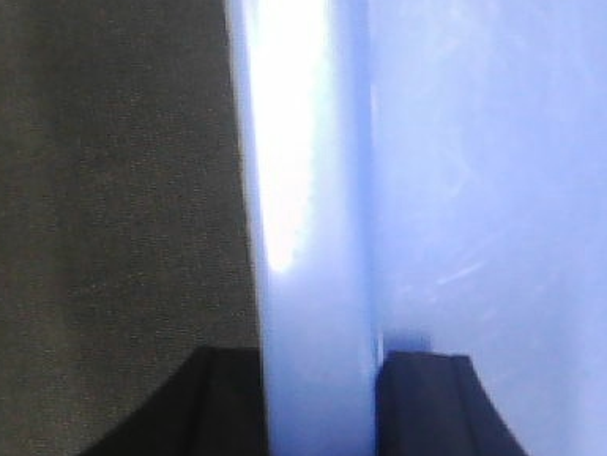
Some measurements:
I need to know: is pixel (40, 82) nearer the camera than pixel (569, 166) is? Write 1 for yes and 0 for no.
0
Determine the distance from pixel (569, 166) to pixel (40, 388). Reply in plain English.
distance from pixel (569, 166) to pixel (40, 388) is roughly 238 millimeters
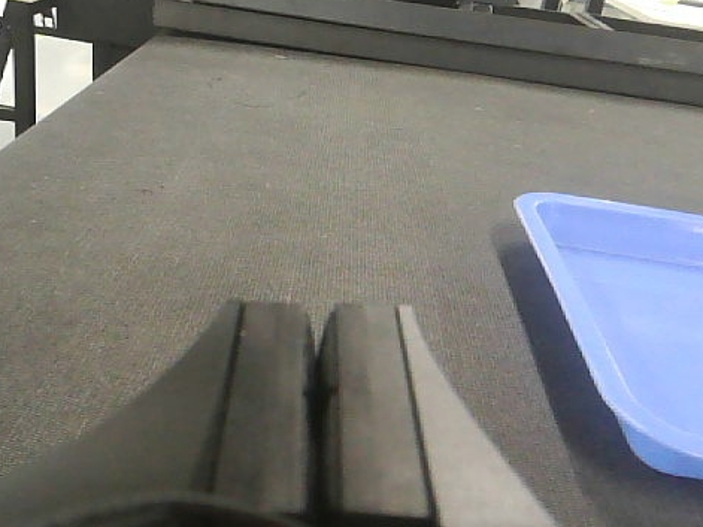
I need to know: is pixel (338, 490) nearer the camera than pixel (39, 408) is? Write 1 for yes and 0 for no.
1
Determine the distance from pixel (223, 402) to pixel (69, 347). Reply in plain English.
distance from pixel (223, 402) to pixel (69, 347) is roughly 280 millimeters
